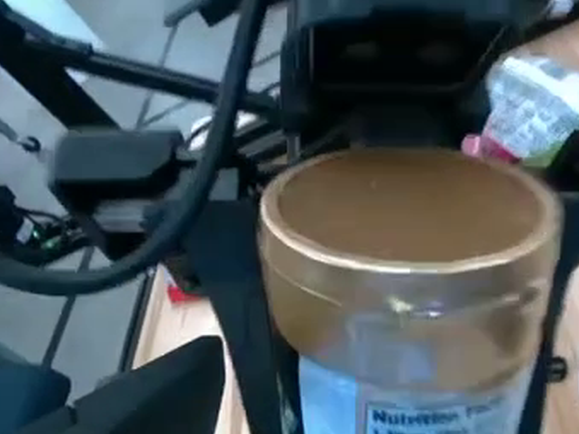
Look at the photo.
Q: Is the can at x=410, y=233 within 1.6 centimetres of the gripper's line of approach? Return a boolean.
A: false
